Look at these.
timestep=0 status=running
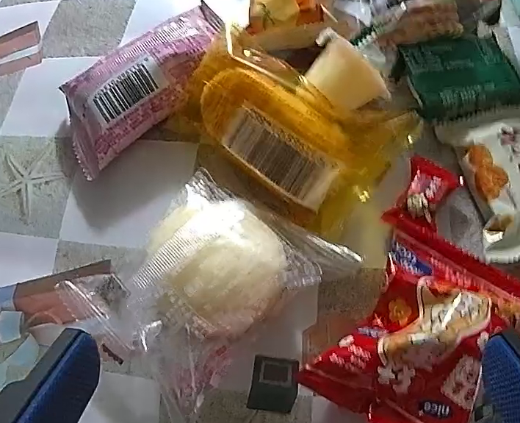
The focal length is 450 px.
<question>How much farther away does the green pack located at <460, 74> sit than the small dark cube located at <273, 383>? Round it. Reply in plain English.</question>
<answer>The green pack located at <460, 74> sits 0.03m further back.</answer>
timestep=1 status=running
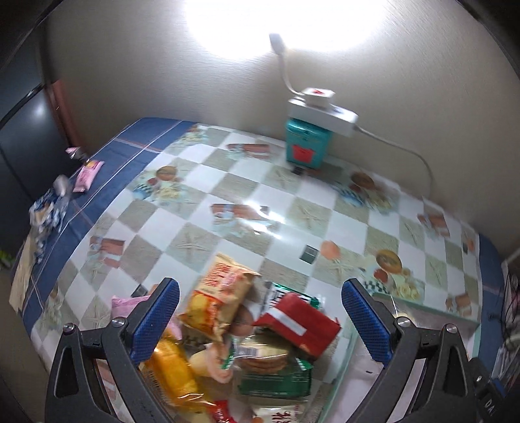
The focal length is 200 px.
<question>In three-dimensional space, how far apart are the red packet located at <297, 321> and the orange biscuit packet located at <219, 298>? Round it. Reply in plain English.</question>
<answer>Best guess: 0.08m.</answer>
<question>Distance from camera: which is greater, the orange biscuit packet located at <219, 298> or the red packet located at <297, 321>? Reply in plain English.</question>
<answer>The orange biscuit packet, I'd say.</answer>
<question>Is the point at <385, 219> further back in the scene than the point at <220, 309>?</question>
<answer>yes</answer>
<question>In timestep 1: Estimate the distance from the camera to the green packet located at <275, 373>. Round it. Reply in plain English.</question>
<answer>Somewhere near 0.16m.</answer>
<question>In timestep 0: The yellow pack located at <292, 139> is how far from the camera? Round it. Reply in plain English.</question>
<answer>About 0.19m from the camera.</answer>
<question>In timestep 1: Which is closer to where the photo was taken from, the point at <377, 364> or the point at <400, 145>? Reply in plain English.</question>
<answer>The point at <377, 364> is the nearer one.</answer>
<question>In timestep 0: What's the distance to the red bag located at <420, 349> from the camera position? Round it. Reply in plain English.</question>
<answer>The depth is 0.15m.</answer>
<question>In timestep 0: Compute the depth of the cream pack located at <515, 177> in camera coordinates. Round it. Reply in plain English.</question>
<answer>Approximately 0.20m.</answer>
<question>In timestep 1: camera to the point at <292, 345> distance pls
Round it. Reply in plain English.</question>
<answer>Approximately 0.17m.</answer>
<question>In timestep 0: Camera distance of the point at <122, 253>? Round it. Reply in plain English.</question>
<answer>I'd estimate 0.21m.</answer>
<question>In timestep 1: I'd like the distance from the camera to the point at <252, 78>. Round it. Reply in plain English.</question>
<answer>About 0.33m.</answer>
